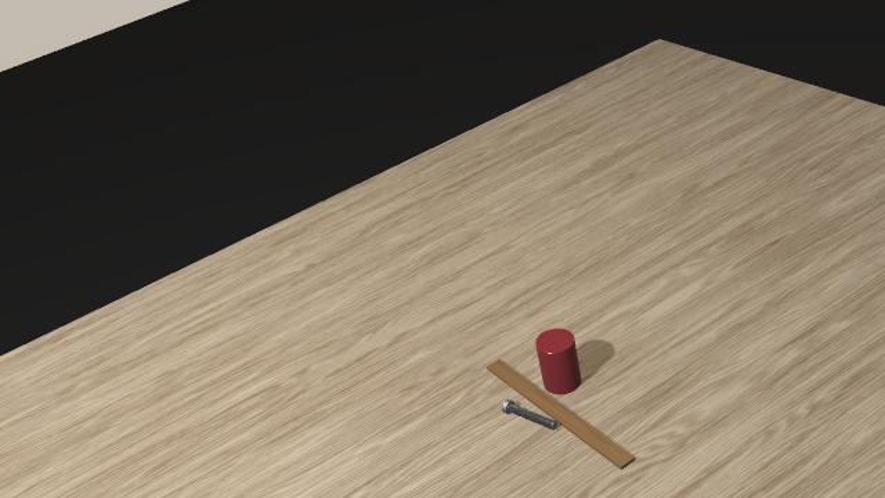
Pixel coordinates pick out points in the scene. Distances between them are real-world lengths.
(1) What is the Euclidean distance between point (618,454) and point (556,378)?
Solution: 96 millimeters.
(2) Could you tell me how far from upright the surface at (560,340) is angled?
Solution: 90°.
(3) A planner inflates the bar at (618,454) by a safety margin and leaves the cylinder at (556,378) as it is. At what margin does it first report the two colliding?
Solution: 4 millimeters.
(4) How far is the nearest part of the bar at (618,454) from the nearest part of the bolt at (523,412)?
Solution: 5 millimeters.
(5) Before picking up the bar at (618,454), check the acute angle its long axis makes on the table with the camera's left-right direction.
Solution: 56°.
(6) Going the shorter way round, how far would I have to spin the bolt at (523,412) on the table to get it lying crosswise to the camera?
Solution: 41°.
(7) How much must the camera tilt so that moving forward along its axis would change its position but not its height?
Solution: 32°.
